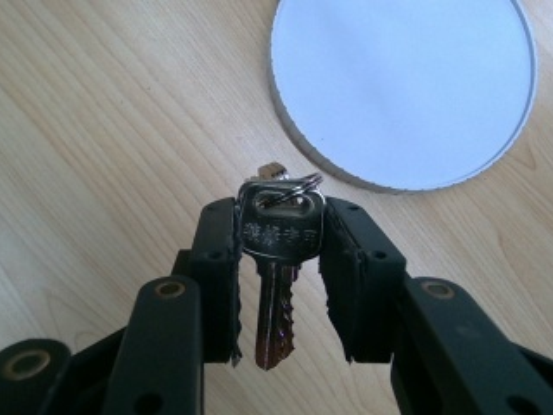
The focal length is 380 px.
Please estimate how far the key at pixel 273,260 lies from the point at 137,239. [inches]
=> 5.8 inches.
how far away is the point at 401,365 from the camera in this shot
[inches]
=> 2.9 inches.
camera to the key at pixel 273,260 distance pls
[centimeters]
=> 9.7 centimeters.
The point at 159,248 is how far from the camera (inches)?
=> 8.6 inches.
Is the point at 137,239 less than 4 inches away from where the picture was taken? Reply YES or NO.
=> NO.
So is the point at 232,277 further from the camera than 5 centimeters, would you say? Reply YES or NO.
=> YES.
